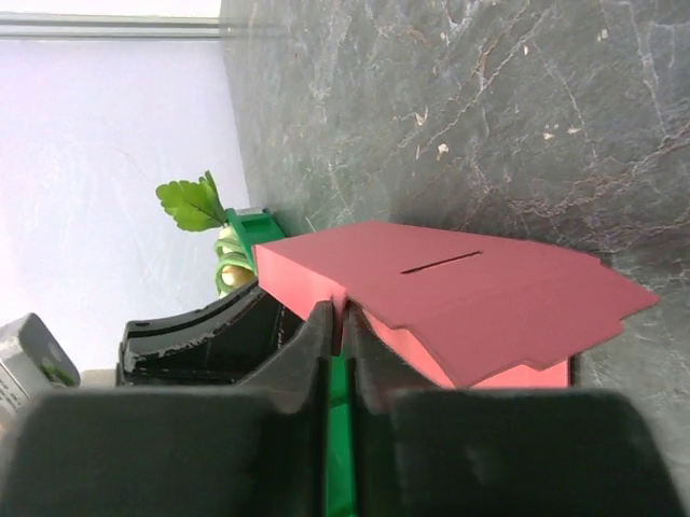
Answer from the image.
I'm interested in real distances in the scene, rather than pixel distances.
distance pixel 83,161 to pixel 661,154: 33 inches
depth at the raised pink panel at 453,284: 5 inches
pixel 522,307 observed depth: 5 inches
